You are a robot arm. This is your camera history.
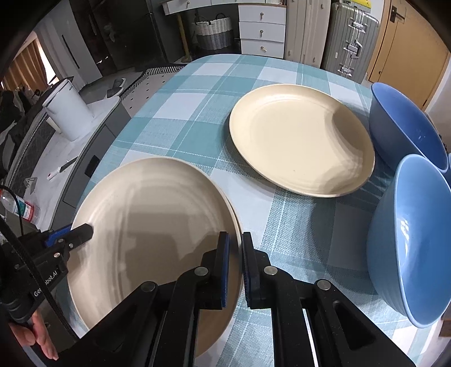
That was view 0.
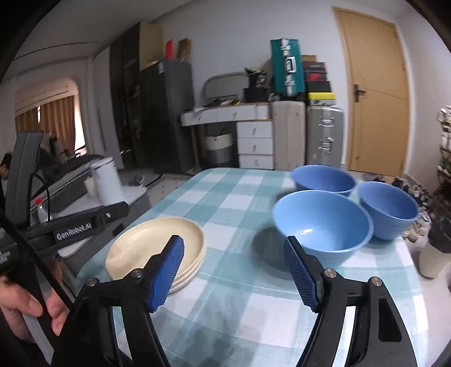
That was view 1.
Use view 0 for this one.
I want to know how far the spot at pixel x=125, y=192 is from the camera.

Depth: 6.4 in.

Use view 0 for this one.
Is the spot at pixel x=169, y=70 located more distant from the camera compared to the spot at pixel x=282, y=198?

yes

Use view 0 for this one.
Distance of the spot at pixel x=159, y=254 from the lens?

Estimated at 5.5 in.

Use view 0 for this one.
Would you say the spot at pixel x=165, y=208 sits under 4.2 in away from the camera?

no

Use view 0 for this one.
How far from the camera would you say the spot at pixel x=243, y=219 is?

Estimated at 6.7 in.

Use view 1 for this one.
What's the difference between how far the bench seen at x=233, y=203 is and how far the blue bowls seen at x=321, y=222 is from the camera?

It's 6.2 in farther away.

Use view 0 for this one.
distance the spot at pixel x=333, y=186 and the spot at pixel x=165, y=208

About 7.1 in.

